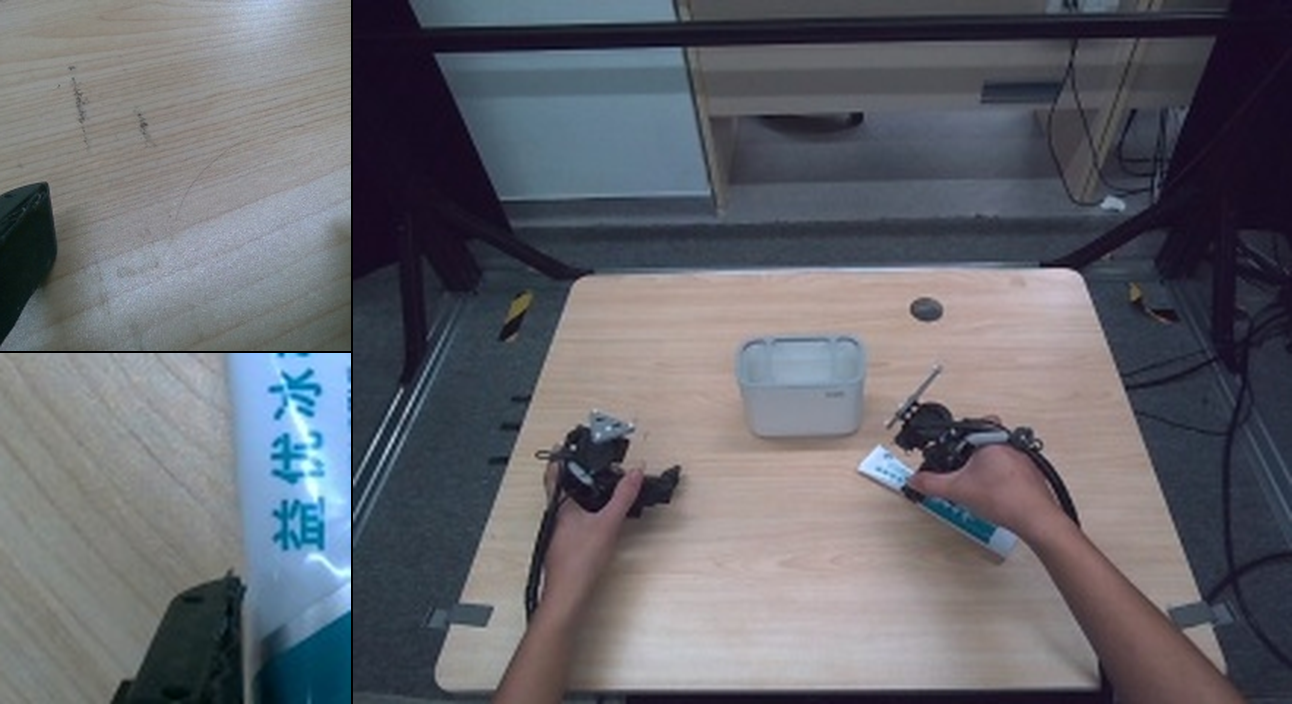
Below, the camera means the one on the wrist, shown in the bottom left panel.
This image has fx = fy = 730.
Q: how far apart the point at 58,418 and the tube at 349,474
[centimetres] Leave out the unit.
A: 6.2
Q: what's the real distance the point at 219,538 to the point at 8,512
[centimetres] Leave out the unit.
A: 3.7
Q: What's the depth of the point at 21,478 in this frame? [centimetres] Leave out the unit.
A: 13.4
